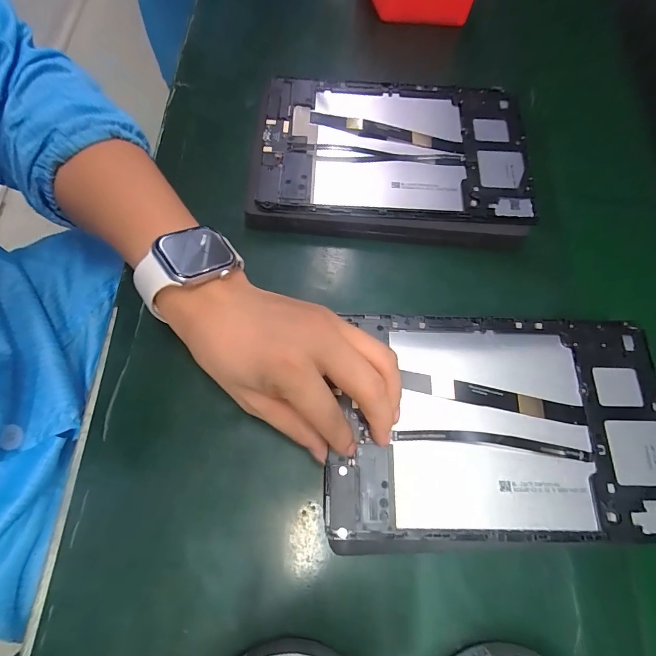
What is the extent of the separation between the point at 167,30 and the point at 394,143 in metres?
0.623

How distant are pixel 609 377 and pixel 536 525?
0.391 ft

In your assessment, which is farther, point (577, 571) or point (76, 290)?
point (76, 290)

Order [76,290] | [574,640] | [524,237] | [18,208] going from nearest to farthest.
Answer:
[574,640] → [524,237] → [76,290] → [18,208]

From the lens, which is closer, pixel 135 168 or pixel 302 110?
pixel 135 168

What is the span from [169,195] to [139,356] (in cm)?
12.5

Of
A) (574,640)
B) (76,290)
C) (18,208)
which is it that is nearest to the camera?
(574,640)

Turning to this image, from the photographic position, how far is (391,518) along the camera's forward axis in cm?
22.7

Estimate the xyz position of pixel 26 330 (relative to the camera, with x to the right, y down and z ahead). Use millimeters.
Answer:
(-257, 2, 306)

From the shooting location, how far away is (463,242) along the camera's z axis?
12.36 inches

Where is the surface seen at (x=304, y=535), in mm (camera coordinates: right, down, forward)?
(-16, 142, 246)

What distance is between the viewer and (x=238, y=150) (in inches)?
12.73

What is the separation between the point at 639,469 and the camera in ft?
0.792

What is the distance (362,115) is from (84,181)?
23.8 centimetres

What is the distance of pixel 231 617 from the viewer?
9.02 inches

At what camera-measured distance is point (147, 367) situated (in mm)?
277

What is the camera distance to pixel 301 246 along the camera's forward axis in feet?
1.056

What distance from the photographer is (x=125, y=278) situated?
11.65 inches

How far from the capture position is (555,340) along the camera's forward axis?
270 millimetres

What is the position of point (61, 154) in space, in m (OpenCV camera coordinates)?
(-0.179, -0.117, 0.241)

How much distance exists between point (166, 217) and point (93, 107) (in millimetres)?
86

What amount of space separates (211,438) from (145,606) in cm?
10.7

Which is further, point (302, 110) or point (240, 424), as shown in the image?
point (302, 110)
